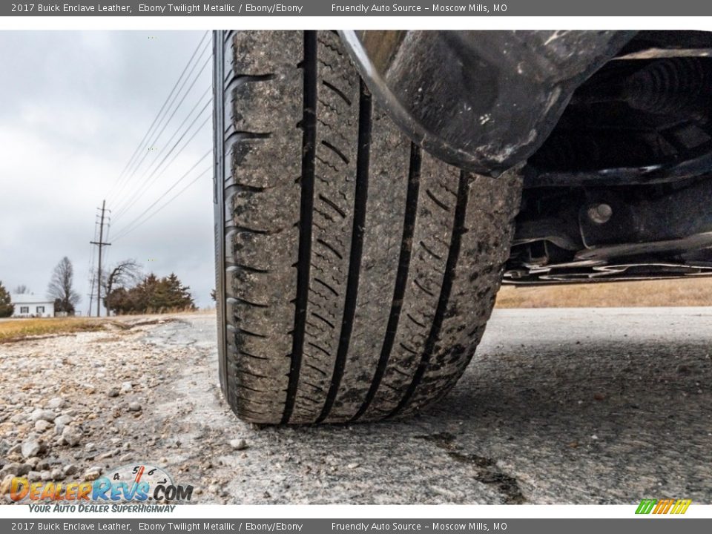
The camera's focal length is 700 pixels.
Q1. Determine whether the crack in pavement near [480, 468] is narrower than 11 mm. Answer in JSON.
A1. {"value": false}

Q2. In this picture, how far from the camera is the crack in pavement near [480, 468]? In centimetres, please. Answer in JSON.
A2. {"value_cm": 64.3}

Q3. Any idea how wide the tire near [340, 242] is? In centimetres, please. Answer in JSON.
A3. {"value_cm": 27.2}

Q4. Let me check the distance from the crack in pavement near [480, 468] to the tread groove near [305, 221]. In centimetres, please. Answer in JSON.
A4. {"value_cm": 27.7}

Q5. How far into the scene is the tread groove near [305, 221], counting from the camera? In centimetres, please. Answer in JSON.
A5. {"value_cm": 59.4}

